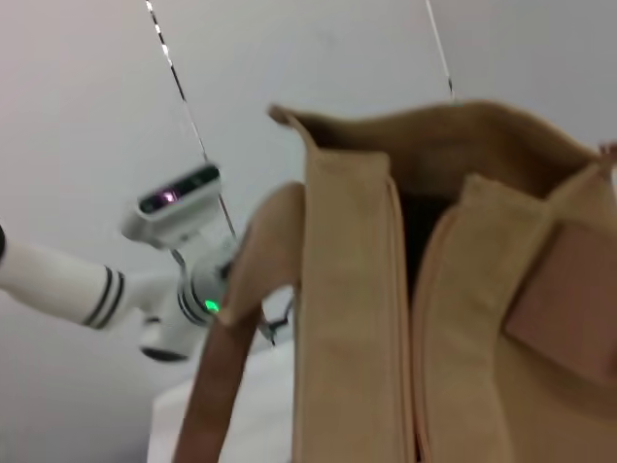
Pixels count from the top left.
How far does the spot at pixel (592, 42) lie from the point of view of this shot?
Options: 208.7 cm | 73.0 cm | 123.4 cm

73.0 cm

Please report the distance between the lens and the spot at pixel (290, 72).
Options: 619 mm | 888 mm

888 mm

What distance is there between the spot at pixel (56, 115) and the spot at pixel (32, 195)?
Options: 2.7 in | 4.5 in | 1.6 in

4.5 in

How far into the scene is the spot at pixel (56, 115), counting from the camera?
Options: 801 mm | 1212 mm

801 mm

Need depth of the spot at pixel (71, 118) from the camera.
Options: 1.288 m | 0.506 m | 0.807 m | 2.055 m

0.807 m

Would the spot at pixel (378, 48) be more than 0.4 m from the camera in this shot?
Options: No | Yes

Yes

